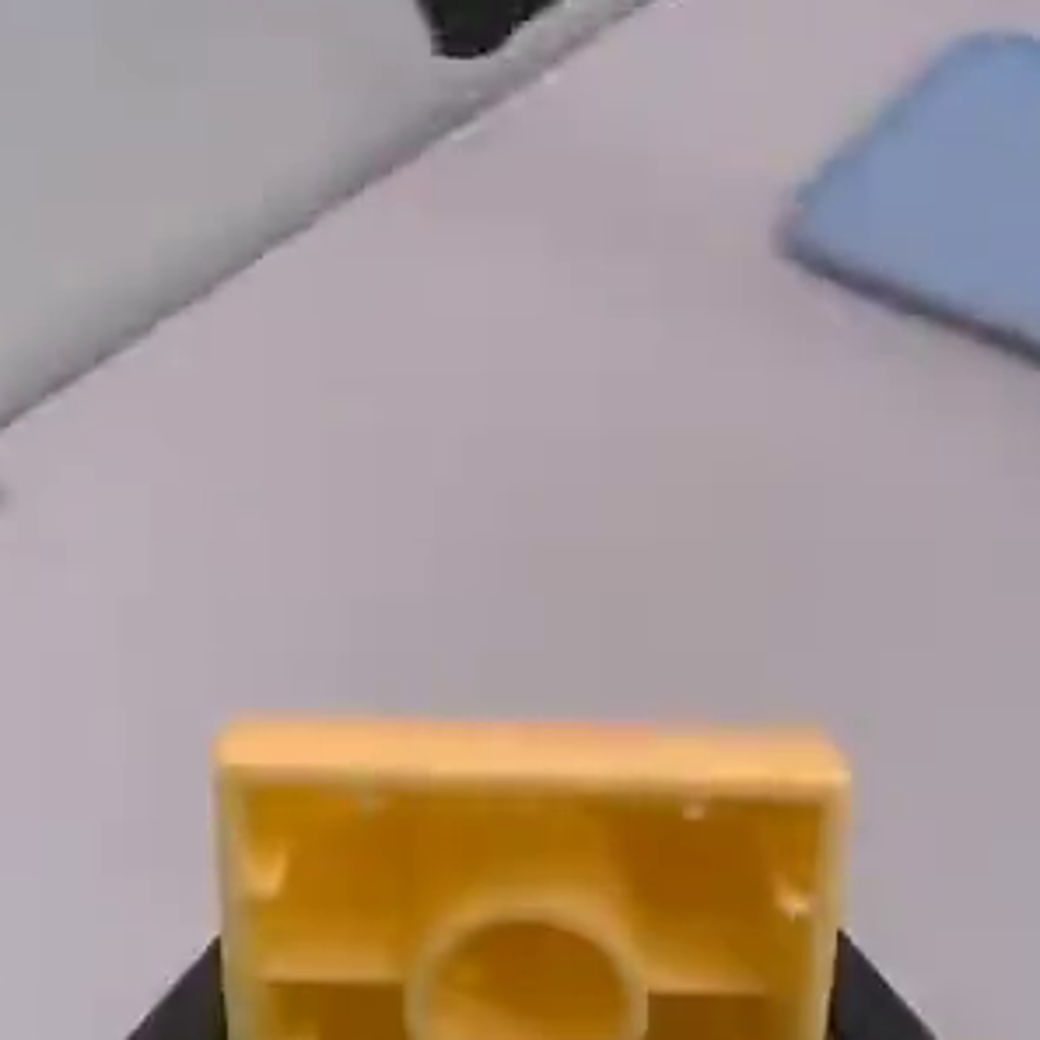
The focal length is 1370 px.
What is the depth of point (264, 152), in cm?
61.5
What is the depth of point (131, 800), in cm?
41.4
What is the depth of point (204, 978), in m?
0.082
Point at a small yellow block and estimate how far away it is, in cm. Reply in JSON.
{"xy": [530, 957], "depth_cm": 6.9}
